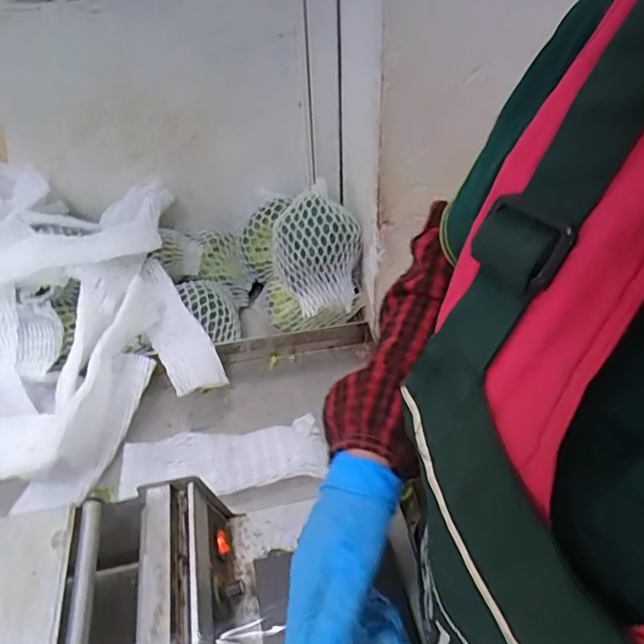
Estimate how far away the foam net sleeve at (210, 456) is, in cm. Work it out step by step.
Edges: (119, 476), (323, 446)
Real size ≈ 22.8 cm
Apparent size = sqrt((323 - 119)^2 + (476 - 446)^2) = 206 px
Focal length ≈ 550 px
Depth = focal length * real size / apparent size = 550 * 22.8 / 206 = 60.9 cm
